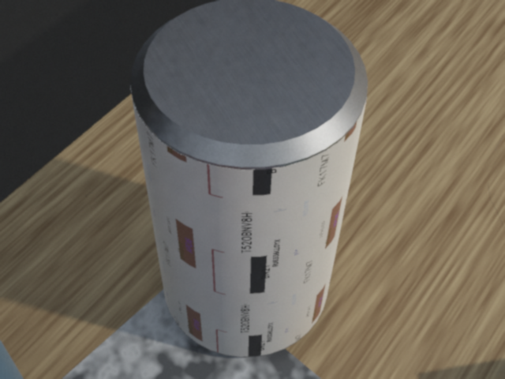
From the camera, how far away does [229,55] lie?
20.0 centimetres

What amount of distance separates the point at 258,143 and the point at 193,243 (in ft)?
0.162

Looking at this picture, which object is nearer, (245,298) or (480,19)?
(245,298)

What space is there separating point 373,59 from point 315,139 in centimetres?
20.8

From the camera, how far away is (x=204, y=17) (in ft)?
0.687

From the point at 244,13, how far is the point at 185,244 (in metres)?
0.071

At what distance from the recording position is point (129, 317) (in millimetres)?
286

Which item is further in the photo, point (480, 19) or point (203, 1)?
point (203, 1)

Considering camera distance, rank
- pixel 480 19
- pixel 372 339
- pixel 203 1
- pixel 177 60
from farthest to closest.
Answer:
pixel 203 1 > pixel 480 19 > pixel 372 339 > pixel 177 60

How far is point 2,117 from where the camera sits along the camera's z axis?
25.61 inches

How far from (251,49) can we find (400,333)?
13.9 cm

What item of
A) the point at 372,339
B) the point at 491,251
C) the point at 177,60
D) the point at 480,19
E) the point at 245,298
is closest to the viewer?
the point at 177,60

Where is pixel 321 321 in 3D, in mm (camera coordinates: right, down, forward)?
(27, 52, 286)

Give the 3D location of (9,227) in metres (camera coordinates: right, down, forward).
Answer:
(-0.105, 0.016, 0.311)

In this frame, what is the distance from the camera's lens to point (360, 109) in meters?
0.193

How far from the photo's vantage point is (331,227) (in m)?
0.226

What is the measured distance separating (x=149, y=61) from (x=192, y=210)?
0.043 metres

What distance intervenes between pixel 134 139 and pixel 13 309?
0.323 ft

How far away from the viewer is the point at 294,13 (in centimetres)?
21.1

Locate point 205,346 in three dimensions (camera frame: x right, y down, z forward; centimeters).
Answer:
(-1.8, 5.9, 27.2)

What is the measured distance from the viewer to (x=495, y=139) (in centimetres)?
34.6

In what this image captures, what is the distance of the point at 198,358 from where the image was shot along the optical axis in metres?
0.276

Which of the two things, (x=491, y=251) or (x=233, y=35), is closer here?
(x=233, y=35)
